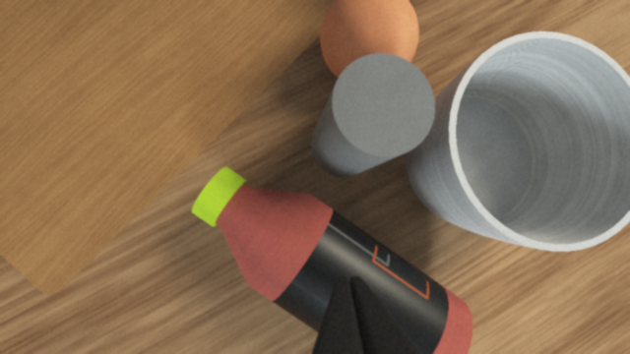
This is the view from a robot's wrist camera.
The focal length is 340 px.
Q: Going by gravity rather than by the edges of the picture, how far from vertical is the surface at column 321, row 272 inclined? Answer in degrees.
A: 89
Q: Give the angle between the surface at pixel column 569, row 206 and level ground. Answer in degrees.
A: 84
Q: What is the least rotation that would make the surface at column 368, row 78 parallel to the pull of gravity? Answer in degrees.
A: 90
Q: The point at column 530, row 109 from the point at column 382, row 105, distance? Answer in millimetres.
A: 139
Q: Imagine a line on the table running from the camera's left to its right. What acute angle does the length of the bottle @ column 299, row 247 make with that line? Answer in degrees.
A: 35
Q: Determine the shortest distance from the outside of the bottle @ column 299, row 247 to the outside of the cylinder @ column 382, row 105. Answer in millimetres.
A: 20
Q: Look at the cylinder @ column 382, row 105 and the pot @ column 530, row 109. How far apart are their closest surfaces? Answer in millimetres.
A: 14
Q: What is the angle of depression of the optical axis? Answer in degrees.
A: 82
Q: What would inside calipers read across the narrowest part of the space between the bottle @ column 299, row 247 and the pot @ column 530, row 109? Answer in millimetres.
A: 33
